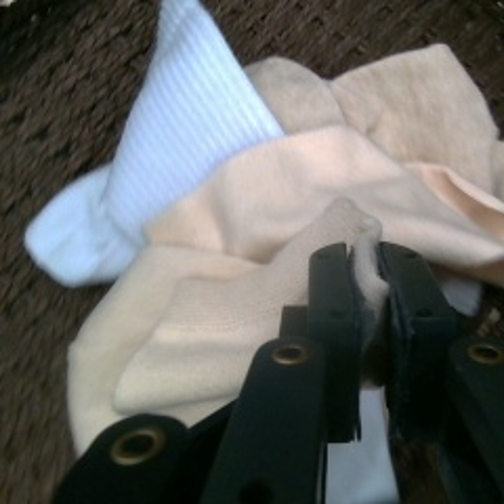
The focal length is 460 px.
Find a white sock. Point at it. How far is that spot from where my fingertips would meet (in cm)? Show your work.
Where the fingertips would meet: pixel (358, 282), depth ≈ 11.4 cm
White sock: pixel (200, 118), depth ≈ 15.9 cm
Forward = object depth − fingertip depth = 15.9 − 11.4 = 4.5 cm
Right of the fingertips ≈ -5.1 cm
Down from the fingertips ≈ -5.4 cm
Straight-line distance = √(forward² + right² + down²) = √(4.5² + (-5.1)² + (-5.4)²) = 8.7 cm
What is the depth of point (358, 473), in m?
0.16
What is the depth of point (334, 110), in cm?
17.9
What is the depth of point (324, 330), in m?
0.08
